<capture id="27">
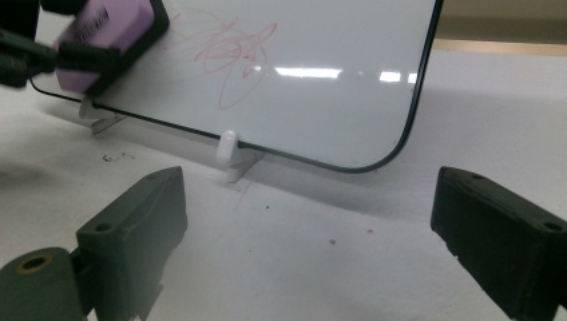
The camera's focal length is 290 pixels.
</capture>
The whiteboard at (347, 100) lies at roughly 6 inches from the camera.
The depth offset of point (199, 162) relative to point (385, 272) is 3 inches.
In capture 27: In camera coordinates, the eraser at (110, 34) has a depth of 9 inches.
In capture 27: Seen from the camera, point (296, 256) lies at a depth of 6 inches.
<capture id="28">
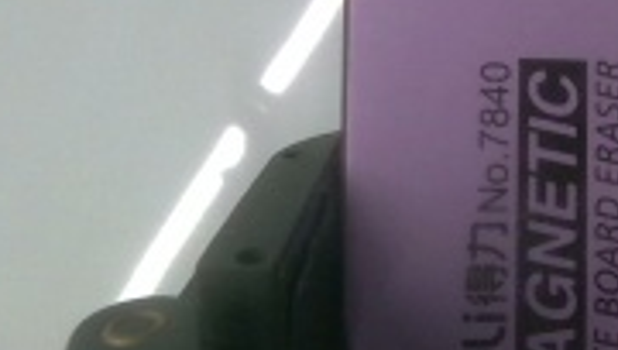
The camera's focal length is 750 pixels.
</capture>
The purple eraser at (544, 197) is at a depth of 3 inches.
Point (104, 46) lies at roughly 7 inches from the camera.
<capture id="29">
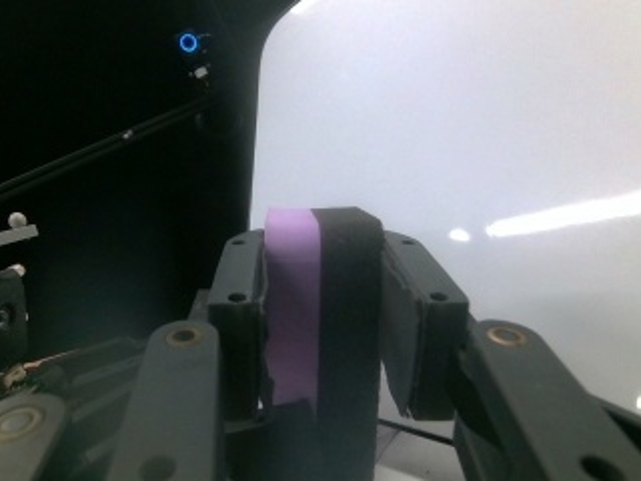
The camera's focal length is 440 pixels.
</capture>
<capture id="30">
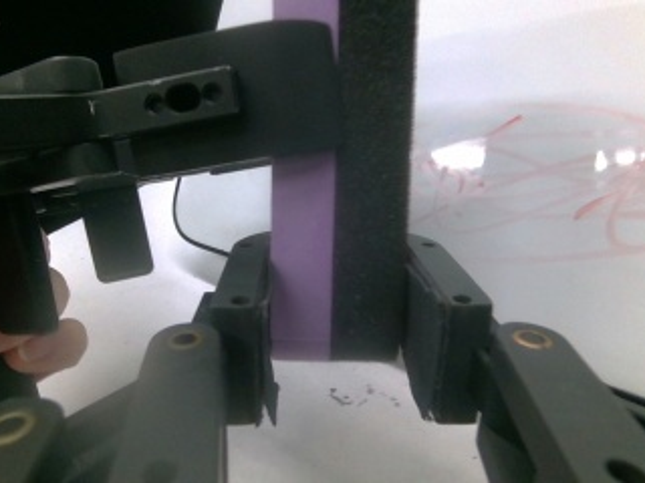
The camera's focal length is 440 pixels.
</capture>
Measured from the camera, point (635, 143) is 6 inches away.
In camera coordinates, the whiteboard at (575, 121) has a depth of 6 inches.
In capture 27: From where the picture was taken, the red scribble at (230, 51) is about 8 inches away.
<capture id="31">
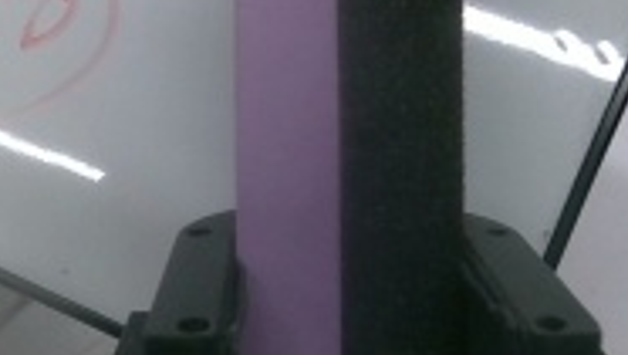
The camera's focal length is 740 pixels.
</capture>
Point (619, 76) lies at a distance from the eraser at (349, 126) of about 3 inches.
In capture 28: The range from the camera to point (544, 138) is 3 inches.
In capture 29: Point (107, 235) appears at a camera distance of 50 inches.
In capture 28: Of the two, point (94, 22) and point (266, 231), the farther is point (94, 22).
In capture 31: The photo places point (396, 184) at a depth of 3 inches.
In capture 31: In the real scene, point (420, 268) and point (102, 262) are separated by 3 inches, point to point.
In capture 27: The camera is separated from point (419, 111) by 10 inches.
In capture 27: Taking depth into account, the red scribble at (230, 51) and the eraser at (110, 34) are 4 inches apart.
